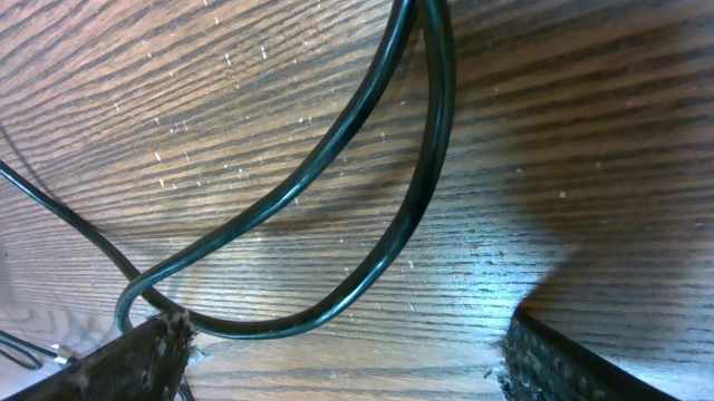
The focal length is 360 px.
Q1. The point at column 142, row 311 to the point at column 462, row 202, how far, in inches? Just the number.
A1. 7.0

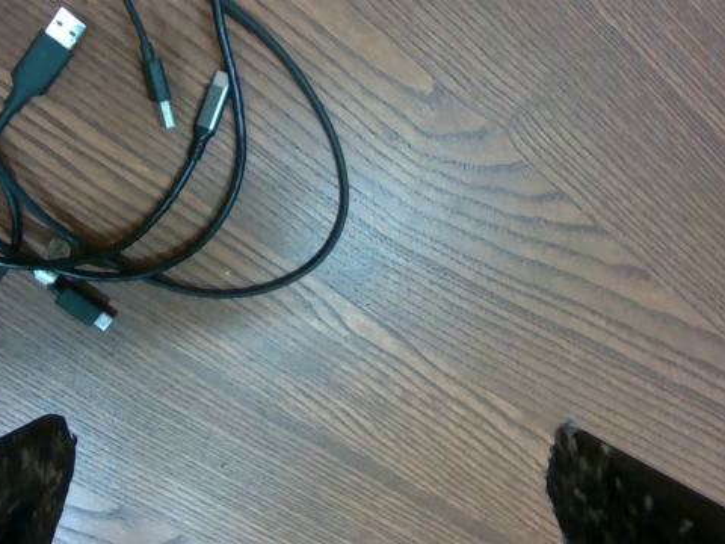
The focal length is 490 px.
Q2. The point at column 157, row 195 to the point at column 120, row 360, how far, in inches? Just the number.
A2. 3.4

